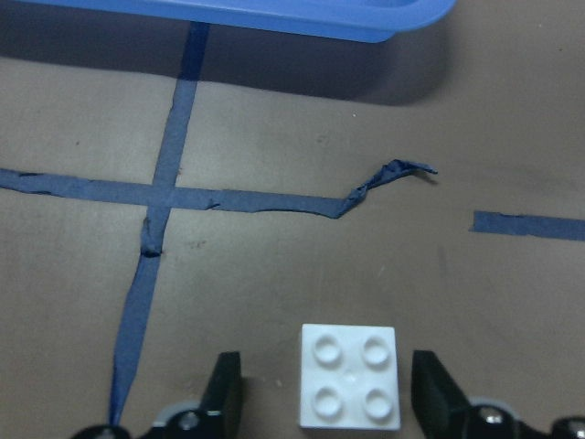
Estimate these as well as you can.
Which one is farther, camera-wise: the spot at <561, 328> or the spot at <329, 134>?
spot at <329, 134>

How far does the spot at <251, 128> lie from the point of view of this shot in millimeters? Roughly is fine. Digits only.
201

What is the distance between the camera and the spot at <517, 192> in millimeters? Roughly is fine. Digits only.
193

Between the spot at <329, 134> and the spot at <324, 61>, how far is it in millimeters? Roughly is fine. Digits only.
44

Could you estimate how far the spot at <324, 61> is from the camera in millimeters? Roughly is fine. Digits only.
218

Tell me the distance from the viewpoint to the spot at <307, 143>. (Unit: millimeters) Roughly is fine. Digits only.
199

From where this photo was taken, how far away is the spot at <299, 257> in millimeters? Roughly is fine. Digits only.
177

